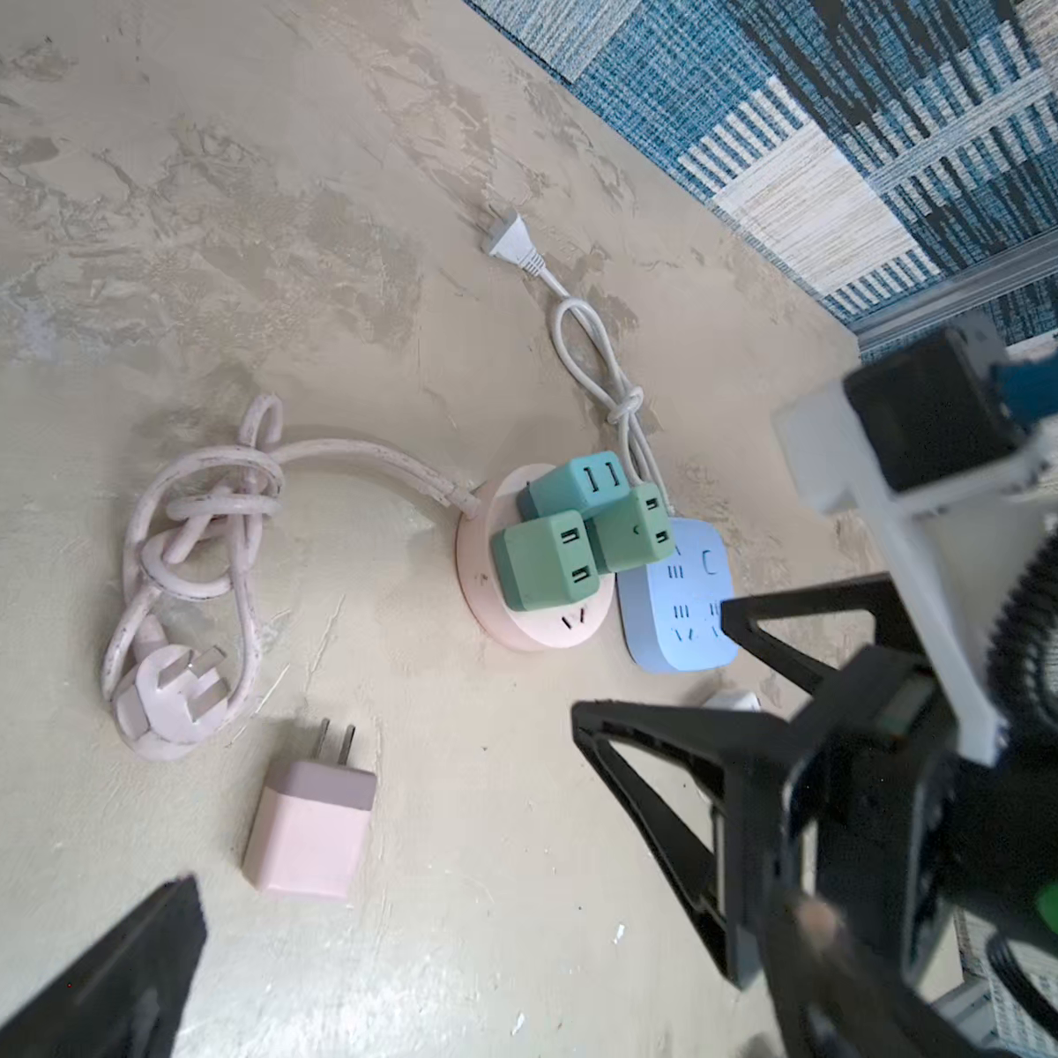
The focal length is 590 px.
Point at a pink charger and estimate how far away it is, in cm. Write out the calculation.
Location: (318, 799)
Edge pixels: (260, 795), (367, 825)
Span in the image = √((367 - 260)² + (825 - 795)²) = 111 px
True span ≈ 4.5 cm
Distance = focal length · true span / span in the image = 590 · 4.5 / 111 = 23.9 cm
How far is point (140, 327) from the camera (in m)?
0.26
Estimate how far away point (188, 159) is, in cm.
29.1
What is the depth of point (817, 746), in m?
0.14
